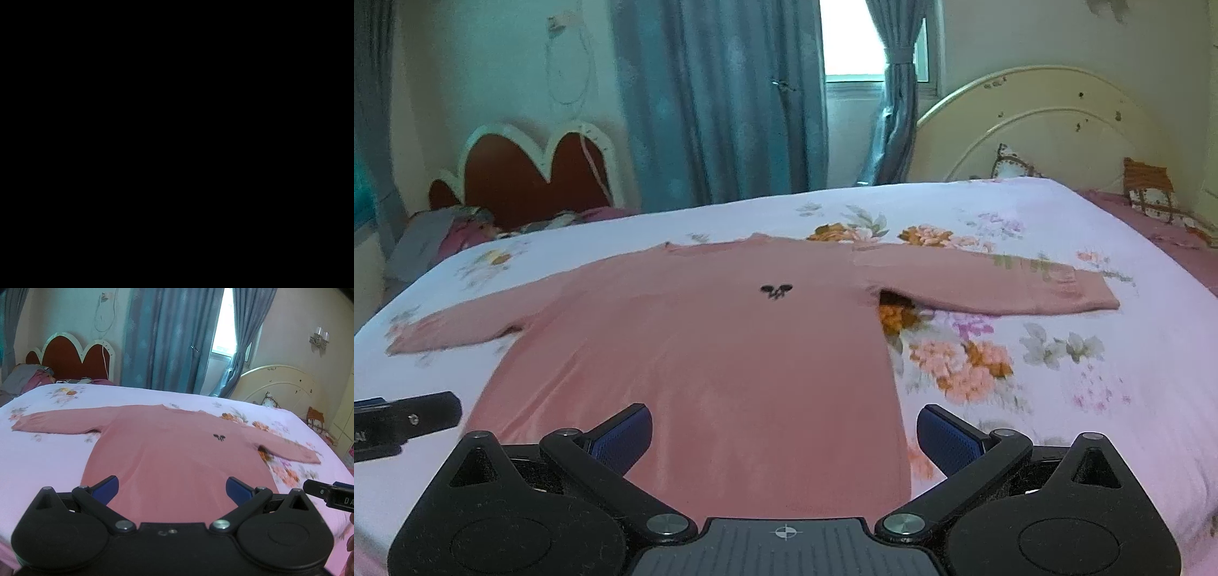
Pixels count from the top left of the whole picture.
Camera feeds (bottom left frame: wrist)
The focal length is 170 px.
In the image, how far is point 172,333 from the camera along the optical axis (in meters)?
1.32

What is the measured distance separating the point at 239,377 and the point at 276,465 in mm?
1302

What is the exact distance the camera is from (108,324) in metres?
1.30

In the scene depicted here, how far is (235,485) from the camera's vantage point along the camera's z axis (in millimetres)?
117

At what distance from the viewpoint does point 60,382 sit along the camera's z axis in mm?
1395

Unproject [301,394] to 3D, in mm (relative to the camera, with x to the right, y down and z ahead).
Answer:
(1612, -560, 1548)

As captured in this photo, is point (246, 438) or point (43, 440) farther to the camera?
point (246, 438)

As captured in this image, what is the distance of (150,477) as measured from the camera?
0.35 m

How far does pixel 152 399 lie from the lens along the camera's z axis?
28.95 inches

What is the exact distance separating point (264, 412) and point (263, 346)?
108.7cm

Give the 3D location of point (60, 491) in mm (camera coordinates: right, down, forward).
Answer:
(-231, 108, 266)

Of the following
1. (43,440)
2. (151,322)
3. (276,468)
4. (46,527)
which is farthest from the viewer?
(151,322)

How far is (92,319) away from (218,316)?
1.28 m

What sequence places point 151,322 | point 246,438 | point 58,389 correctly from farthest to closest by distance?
1. point 151,322
2. point 58,389
3. point 246,438

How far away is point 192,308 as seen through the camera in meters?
1.17

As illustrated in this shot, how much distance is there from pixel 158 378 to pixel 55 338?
53.34 inches

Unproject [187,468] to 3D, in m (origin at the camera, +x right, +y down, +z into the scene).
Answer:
(0.033, 0.072, 0.395)

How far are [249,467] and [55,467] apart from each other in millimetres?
510

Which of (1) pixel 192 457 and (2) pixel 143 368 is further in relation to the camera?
(2) pixel 143 368

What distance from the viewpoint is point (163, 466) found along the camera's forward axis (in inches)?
15.19

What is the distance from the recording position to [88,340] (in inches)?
54.20

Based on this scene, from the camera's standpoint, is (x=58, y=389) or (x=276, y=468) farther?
(x=58, y=389)

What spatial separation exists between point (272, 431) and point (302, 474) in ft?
0.94
